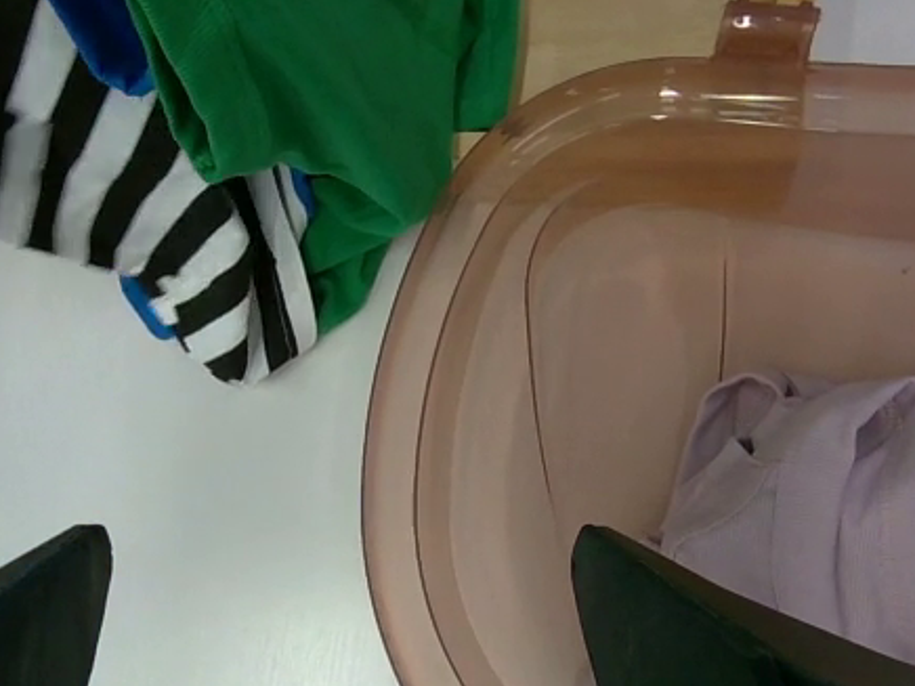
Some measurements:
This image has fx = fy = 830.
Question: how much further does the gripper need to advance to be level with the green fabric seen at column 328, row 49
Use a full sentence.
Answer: In the gripper's forward direction, the gap from the tips to the green fabric seen at column 328, row 49 measures 8.3 in.

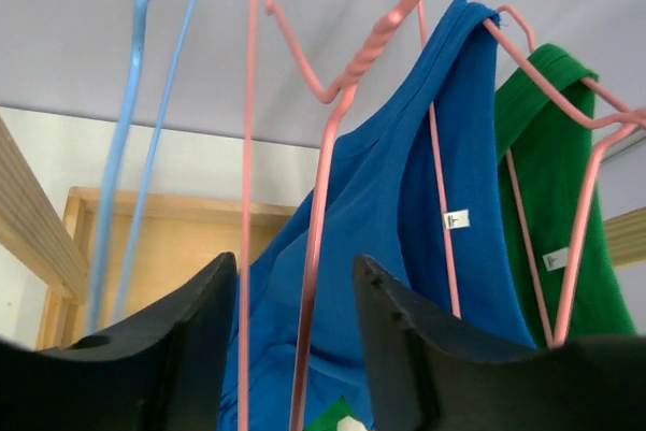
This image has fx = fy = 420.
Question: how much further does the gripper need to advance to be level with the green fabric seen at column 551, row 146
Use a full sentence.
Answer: In the gripper's forward direction, the gap from the tips to the green fabric seen at column 551, row 146 measures 5.6 in.

